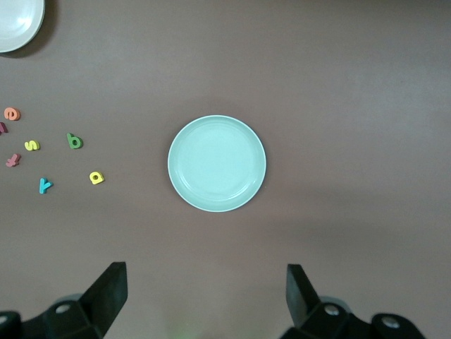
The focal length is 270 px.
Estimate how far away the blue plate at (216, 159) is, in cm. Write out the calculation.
True size ≈ 20.0 cm
Edges: (168, 163), (266, 163)
Size in pixels = 266 - 168 = 98 px
Depth = focal length · true size / size in pixels = 270 · 20.0 / 98 = 55.1 cm
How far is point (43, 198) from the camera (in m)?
0.60
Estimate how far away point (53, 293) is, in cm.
64.9
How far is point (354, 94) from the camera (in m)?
0.55
